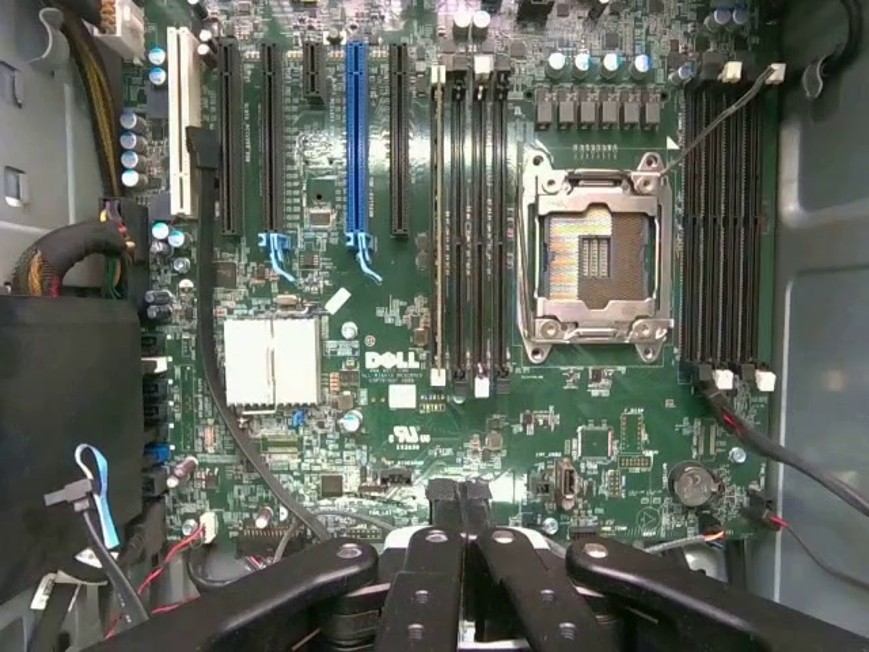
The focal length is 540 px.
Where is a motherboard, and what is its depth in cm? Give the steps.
Location: (484, 279)
Edge pixels: (151, 273), (771, 273)
Size in the image = 771 - 151 = 620 px
Physical size ≈ 30.9 cm
Depth = focal length × physical size / size in the image = 540 × 30.9 / 620 = 26.9 cm
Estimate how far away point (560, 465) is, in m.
0.265
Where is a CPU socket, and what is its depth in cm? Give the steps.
Location: (595, 227)
Edge pixels: (594, 170), (594, 344)
Size in the image = 344 - 170 = 174 px
Physical size ≈ 8.4 cm
Depth = focal length × physical size / size in the image = 540 × 8.4 / 174 = 26.1 cm
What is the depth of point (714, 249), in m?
0.261
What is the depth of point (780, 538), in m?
0.265
